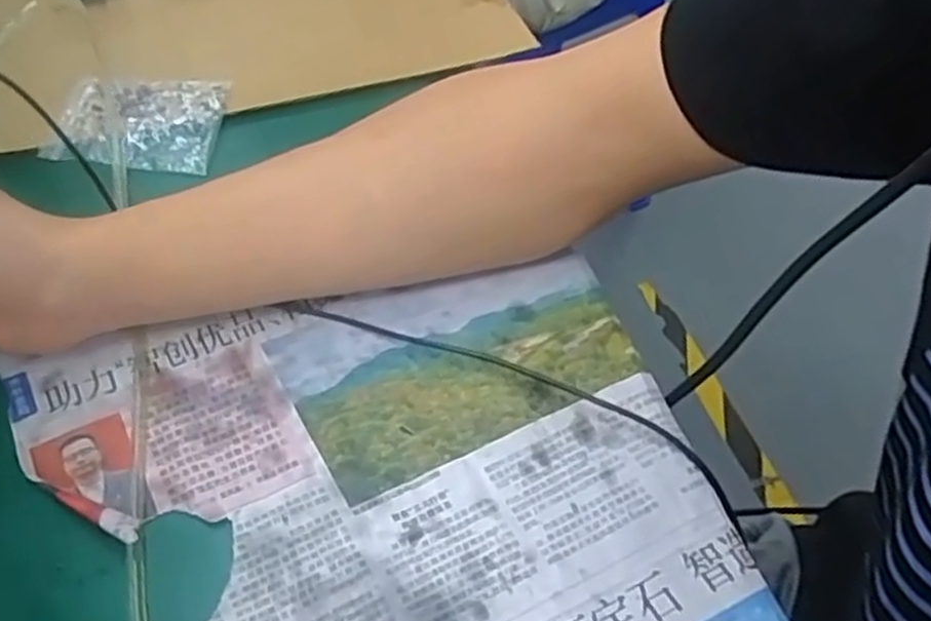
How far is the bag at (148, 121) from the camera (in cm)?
47.4
